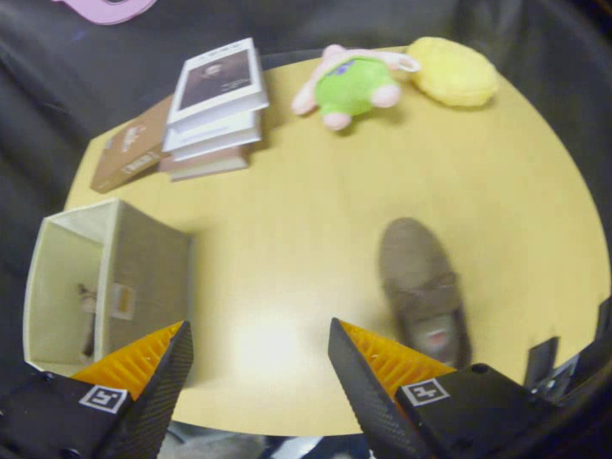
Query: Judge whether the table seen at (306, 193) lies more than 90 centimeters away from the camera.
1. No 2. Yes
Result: 1.
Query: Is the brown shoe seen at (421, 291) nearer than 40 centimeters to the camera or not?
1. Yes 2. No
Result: 1.
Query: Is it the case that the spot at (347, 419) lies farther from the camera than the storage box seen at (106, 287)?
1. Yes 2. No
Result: 1.
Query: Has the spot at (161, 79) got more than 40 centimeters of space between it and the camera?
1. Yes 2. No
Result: 1.
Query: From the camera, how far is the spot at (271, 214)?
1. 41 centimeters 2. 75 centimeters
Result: 1.
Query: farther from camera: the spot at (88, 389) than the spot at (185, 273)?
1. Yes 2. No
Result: 2.
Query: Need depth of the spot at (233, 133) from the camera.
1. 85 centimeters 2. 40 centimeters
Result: 2.
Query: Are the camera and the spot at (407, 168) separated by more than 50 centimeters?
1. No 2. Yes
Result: 1.
